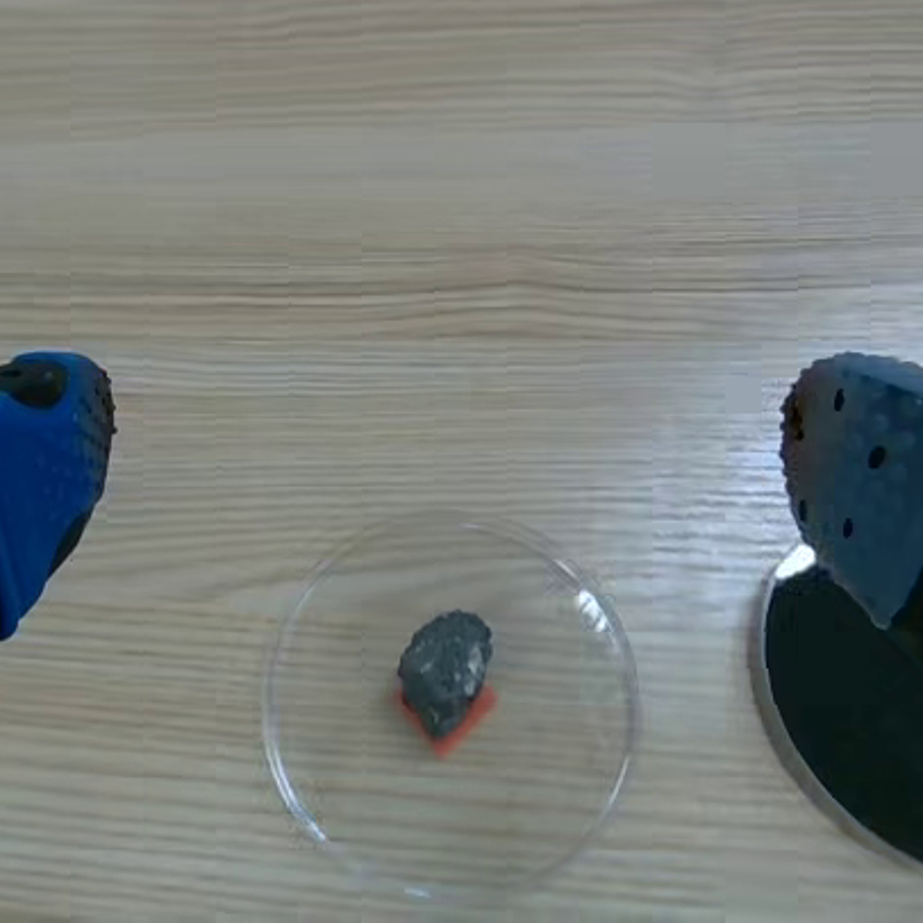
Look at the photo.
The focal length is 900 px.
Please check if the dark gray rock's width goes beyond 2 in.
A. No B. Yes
A
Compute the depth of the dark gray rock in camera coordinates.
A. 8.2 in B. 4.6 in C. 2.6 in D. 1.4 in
A
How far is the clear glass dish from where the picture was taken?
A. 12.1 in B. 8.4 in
B
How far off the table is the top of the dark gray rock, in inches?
0.9 in
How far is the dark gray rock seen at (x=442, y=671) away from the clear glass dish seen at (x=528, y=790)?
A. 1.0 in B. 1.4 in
B
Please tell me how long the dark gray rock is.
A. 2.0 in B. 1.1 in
B
